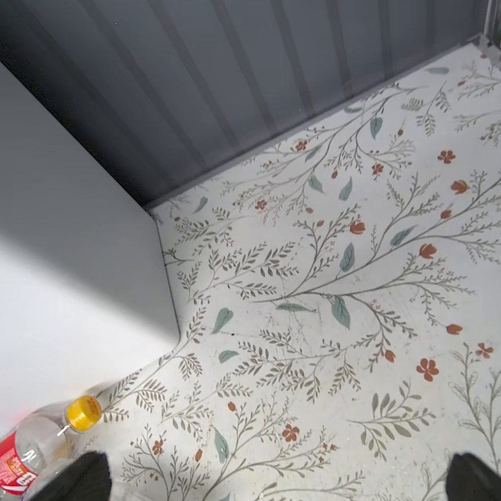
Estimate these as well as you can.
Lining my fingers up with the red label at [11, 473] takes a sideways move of 24.7 cm left.
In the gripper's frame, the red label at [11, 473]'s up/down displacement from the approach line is 21.7 cm down.
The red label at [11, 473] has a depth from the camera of 32.7 cm.
